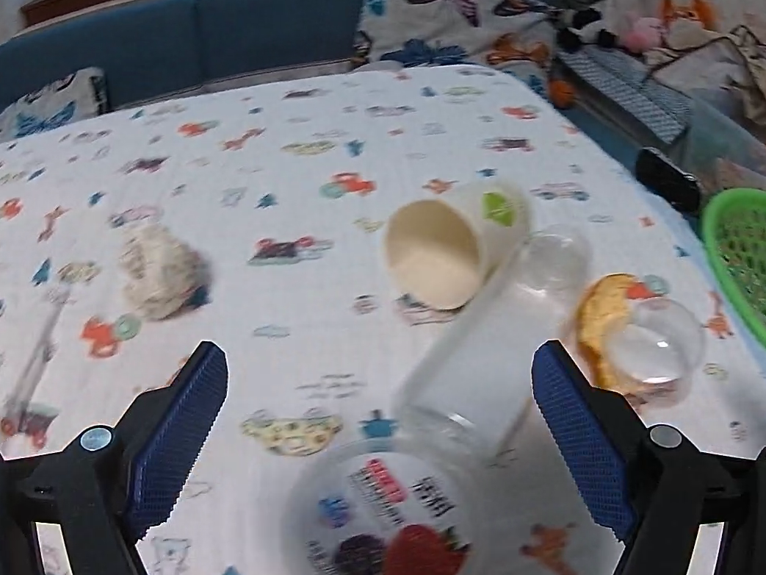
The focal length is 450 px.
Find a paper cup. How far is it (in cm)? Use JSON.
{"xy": [444, 245], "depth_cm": 28.1}
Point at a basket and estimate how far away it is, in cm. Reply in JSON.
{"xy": [763, 242], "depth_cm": 38.4}
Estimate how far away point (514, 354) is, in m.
0.234
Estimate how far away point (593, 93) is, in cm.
117.3
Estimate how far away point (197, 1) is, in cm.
108.9
